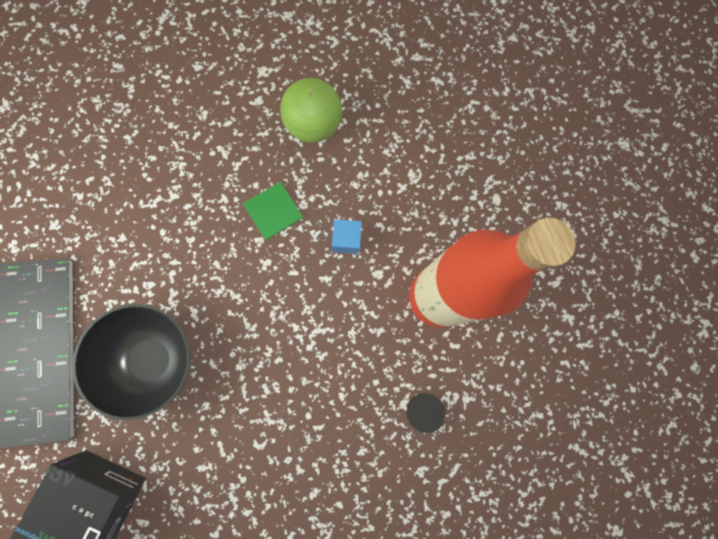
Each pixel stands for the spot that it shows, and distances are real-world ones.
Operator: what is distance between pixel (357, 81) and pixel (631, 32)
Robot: The distance is about 400 mm.
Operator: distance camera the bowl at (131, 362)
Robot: About 542 mm from the camera.
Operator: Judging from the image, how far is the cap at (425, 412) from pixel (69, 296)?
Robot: About 440 mm, straight-line.
